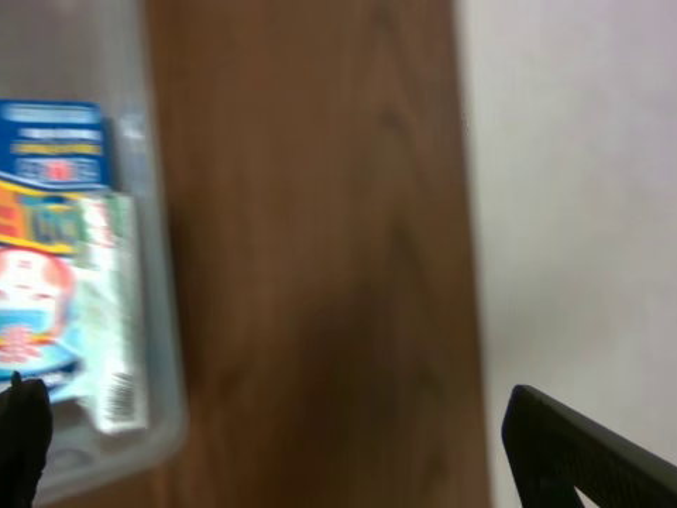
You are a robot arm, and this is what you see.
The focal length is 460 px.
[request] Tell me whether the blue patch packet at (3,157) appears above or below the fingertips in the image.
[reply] In the image, the blue patch packet at (3,157) is above the fingertips.
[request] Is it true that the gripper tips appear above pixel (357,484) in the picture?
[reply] Yes.
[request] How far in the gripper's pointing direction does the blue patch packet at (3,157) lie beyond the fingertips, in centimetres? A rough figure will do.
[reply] That'd be 17 cm.
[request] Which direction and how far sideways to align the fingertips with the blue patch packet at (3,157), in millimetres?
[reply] Best guess: 149 mm left.
